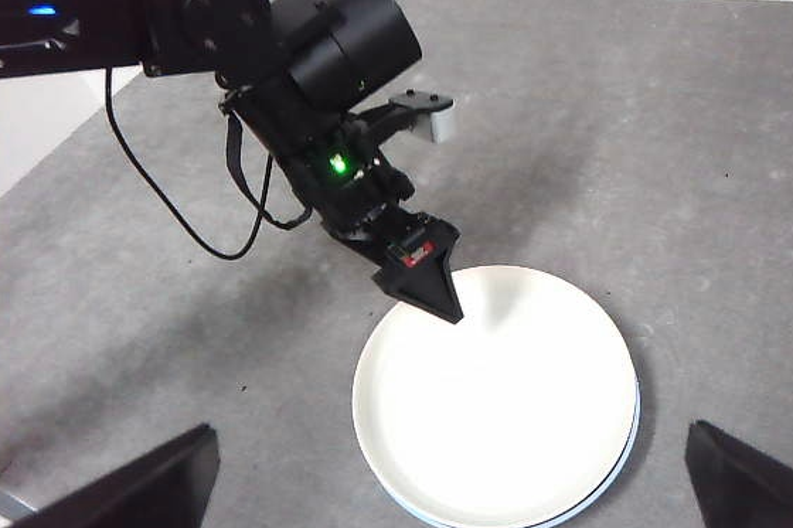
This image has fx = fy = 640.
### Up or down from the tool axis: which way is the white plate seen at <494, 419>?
down

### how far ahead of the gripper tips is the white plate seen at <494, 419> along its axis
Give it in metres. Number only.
0.299

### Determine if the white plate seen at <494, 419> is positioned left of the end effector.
Nope

